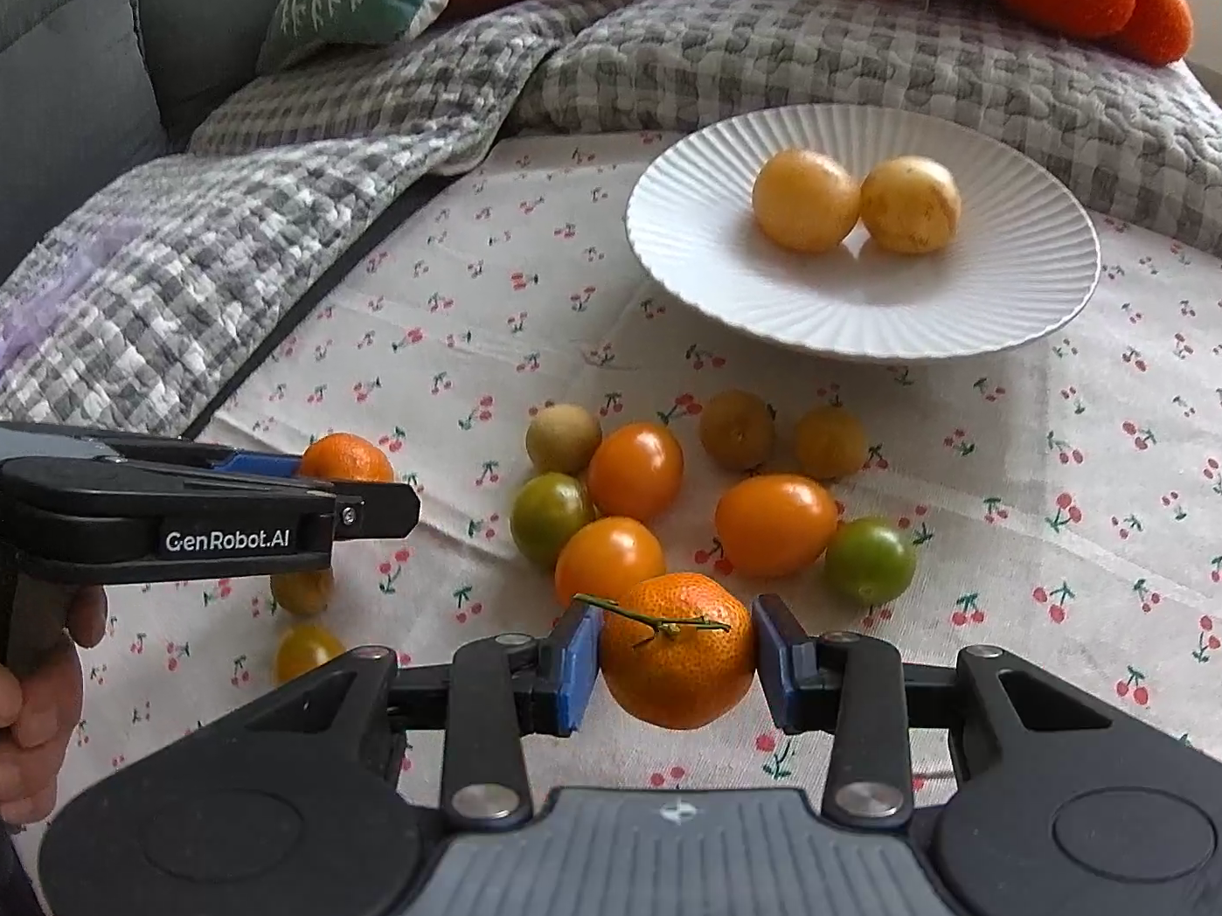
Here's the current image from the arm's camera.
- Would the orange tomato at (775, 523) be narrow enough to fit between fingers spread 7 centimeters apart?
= yes
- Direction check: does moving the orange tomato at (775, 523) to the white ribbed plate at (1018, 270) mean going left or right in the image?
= right
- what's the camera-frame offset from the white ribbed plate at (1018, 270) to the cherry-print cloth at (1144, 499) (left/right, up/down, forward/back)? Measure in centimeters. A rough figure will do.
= 3 to the right / 10 down / 4 back
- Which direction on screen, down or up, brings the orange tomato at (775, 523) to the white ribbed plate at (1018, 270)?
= up
